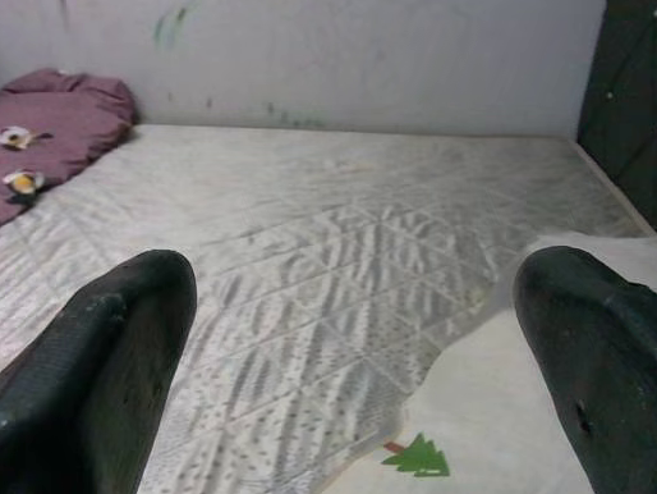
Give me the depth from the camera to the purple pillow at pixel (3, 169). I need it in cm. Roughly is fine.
115cm.
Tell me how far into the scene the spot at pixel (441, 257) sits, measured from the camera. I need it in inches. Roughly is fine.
34in.
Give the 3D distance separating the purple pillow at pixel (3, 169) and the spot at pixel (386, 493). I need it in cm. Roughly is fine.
115cm.
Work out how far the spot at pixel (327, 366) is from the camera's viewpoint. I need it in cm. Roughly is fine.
65cm.
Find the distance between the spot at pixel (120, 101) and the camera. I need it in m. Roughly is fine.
1.45m.
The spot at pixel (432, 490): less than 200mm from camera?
No.
